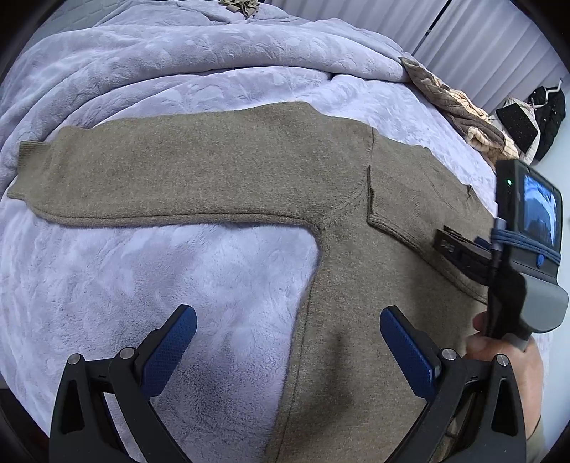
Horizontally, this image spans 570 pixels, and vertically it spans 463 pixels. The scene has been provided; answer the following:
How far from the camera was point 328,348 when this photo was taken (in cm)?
13.8

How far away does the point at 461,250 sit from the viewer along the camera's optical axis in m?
0.131

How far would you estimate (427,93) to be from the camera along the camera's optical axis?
1.388ft

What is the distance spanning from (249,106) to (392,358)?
324 millimetres

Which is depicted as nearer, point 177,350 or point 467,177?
point 177,350

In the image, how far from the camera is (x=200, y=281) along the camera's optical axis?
143 millimetres

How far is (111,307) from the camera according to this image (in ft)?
0.368

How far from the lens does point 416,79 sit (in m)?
0.415

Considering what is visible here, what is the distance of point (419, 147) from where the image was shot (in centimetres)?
29.2

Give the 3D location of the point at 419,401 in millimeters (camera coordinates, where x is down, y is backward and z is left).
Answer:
(136, -126, -113)

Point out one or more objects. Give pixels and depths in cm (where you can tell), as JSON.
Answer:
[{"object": "sweater", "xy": [221, 171], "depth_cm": 17.2}, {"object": "small screen", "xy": [540, 210]}]

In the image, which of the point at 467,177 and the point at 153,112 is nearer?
the point at 153,112

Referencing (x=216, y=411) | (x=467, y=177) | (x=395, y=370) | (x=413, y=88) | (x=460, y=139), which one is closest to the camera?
(x=216, y=411)

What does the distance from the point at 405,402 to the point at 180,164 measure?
0.919 ft

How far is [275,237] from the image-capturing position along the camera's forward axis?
6.77 inches

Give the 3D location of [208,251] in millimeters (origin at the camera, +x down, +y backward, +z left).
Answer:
(6, -155, 57)

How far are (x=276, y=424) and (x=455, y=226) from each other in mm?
307

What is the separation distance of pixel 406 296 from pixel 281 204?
0.444 ft
